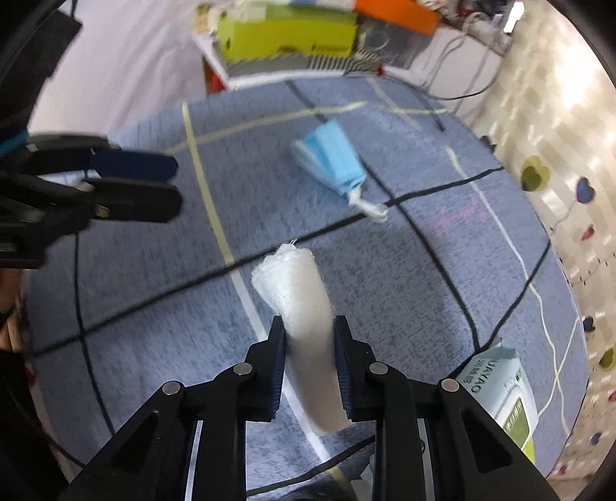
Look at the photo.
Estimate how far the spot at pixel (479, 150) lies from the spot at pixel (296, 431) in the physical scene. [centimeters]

Somewhere around 46.9 cm.

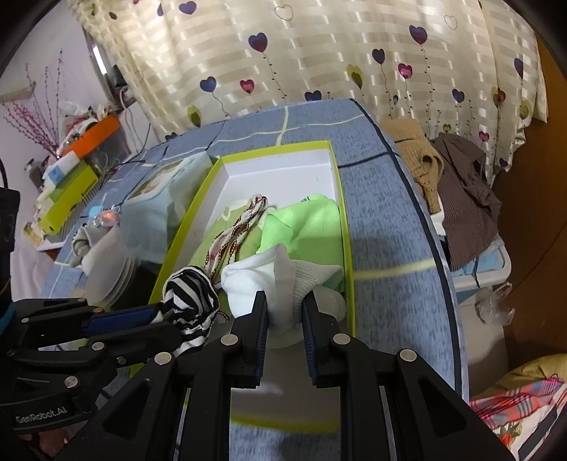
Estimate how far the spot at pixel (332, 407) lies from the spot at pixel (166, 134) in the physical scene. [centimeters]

Somewhere around 75.4 cm.

